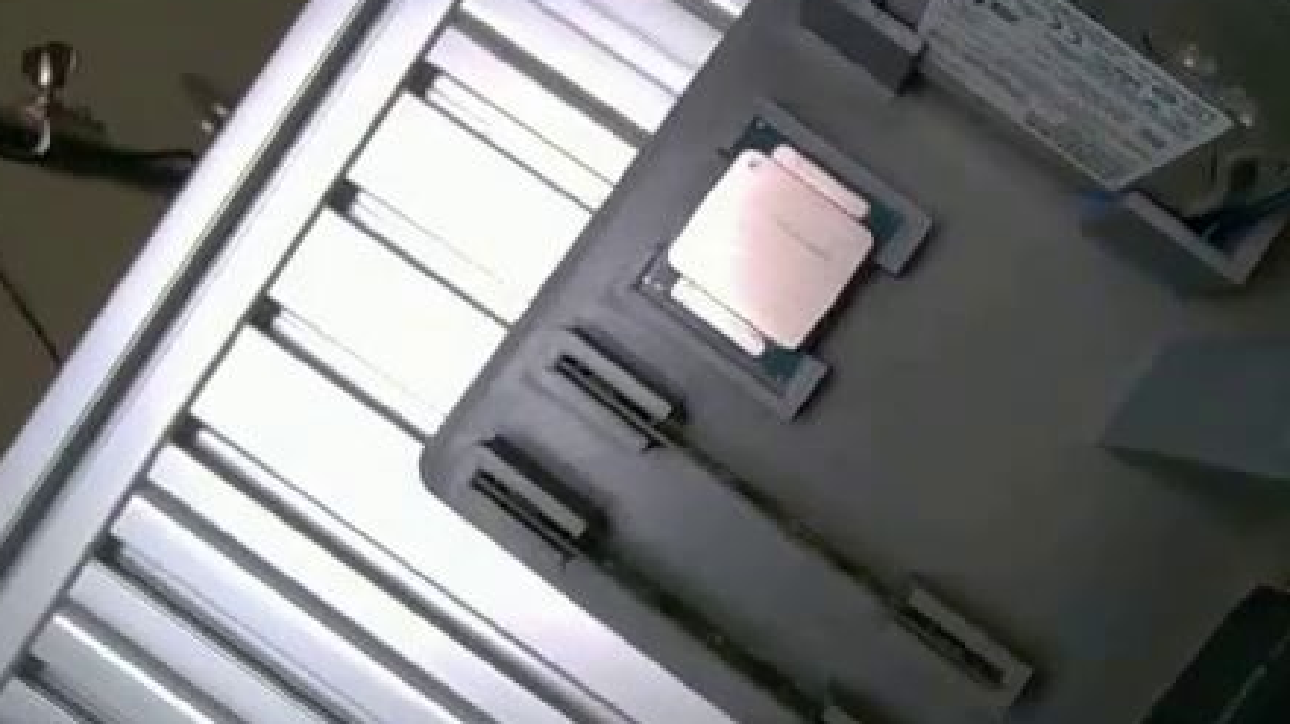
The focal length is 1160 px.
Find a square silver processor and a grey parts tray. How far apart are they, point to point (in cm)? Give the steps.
Square silver processor: pixel (772, 244), depth ≈ 29.7 cm
Grey parts tray: pixel (878, 534), depth ≈ 30.7 cm
Difference across the image ≈ 8.1 cm
Depth difference = 30.7 − 29.7 = 1.0 cm
Distance = √(difference across the image² + depth difference²) = √(8.1² + 1.0²) = 8.2 cm
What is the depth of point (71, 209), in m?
1.26
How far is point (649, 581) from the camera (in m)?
0.31
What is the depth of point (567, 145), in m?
0.32
